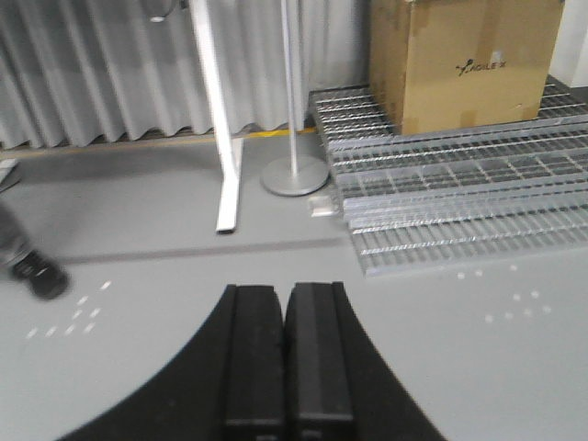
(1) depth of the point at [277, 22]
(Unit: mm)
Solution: Approx. 1888 mm
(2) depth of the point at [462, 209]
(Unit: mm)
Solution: Approx. 1473 mm
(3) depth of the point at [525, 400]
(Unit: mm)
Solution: Approx. 1000 mm
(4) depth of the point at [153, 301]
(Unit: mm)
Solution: Approx. 1331 mm
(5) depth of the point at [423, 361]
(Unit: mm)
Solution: Approx. 1099 mm
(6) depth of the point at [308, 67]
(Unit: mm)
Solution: Approx. 2051 mm
